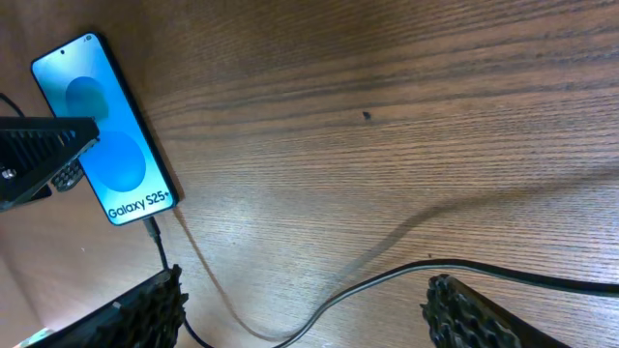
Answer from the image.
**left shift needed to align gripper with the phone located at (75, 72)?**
Yes

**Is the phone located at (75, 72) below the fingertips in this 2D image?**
No.

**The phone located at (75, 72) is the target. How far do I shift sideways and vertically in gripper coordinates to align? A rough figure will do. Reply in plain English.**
The in-plane displacement from the gripper axis to the phone located at (75, 72) amounts to 20 centimetres to the left and 4 centimetres up.

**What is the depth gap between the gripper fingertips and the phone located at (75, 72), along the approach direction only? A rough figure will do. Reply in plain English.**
The forward distance from the fingertips along the approach axis to the phone located at (75, 72) is 21 centimetres.

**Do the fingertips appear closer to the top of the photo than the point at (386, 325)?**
Yes.

